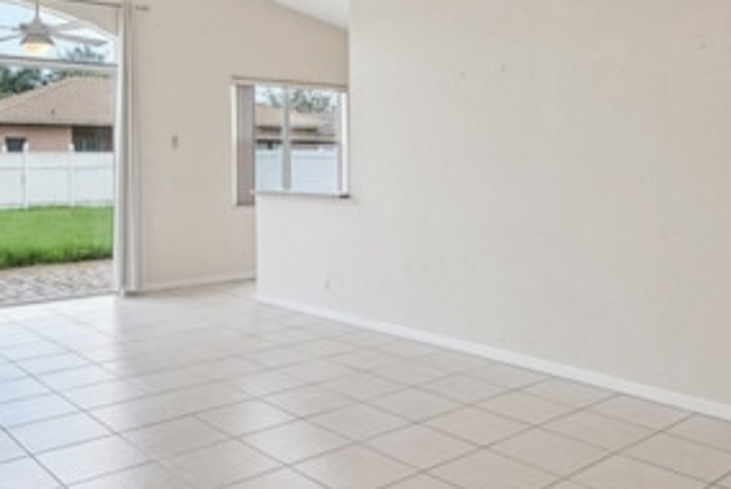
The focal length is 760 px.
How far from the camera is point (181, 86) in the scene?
7.60 meters

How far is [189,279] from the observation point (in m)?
7.91

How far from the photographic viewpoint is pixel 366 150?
18.9ft

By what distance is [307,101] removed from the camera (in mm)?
8939

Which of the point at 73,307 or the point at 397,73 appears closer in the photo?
the point at 397,73

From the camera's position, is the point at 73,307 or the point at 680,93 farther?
the point at 73,307

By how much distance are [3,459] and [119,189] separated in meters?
4.14

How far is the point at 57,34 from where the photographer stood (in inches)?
229

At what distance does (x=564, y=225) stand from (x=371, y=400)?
1.54m

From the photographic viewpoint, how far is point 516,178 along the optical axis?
4.85 metres

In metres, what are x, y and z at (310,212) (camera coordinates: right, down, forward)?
(-0.49, -0.29, 6.40)

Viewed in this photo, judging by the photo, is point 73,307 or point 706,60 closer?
point 706,60

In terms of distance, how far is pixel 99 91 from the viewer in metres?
7.27

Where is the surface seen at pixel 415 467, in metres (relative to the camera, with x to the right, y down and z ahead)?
(0.20, 0.95, 3.39)

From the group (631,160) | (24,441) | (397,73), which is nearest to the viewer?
(24,441)

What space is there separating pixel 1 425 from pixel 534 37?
3.70m

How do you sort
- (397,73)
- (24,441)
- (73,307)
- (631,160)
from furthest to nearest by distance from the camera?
(73,307) → (397,73) → (631,160) → (24,441)

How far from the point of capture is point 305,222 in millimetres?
6469

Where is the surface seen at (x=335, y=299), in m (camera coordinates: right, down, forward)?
(-0.26, 0.43, 6.26)

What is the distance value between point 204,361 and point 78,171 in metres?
3.28

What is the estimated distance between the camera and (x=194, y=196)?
25.7 feet

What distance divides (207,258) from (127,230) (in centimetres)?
106

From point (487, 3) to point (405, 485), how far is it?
10.2 ft
